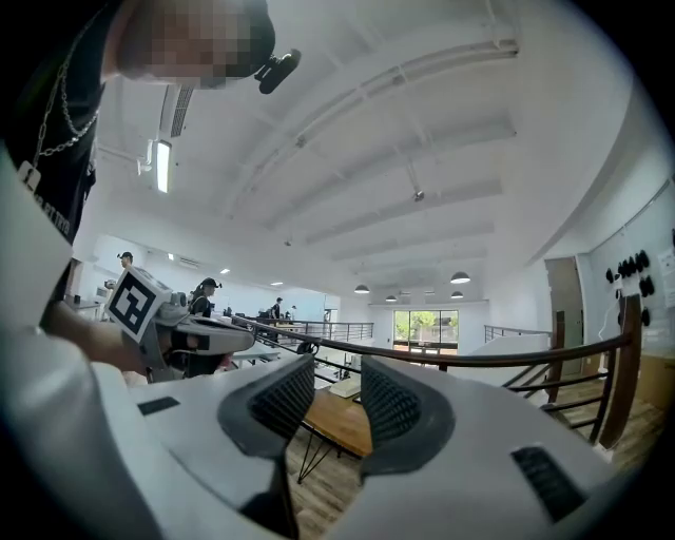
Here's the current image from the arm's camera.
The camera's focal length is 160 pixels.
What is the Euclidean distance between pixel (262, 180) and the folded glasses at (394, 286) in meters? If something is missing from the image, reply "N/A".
N/A
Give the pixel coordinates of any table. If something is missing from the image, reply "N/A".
(342, 420)
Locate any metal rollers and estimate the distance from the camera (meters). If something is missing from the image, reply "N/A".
N/A
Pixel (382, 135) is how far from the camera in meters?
1.77 m
